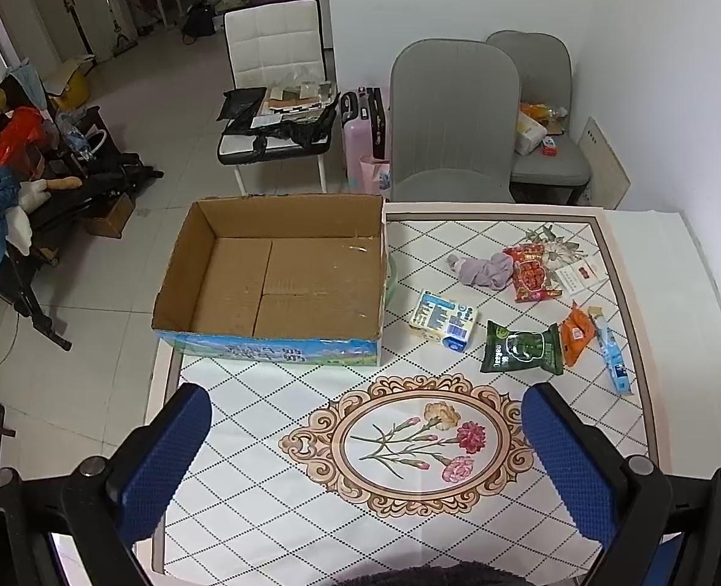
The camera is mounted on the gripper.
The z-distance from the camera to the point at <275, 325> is 605 millimeters.
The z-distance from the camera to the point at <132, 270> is 1576 millimeters.
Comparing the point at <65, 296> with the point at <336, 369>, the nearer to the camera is the point at <336, 369>.
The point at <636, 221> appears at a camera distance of 687 millimeters.
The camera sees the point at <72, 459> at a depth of 1133 millimeters.
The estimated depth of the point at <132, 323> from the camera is 1441 millimeters.
